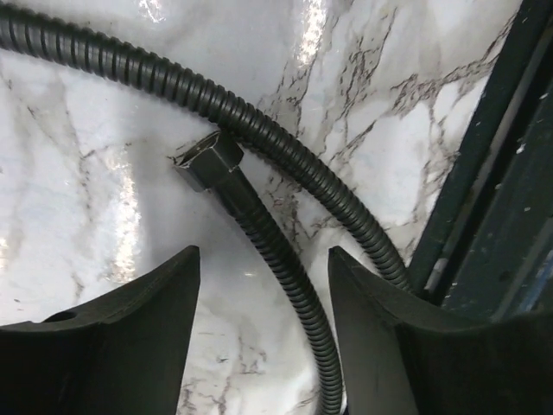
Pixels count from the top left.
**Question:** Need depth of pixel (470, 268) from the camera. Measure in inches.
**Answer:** About 7.6 inches

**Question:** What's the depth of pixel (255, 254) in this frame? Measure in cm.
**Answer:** About 16.0 centimeters

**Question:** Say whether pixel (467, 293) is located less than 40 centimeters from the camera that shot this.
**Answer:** Yes

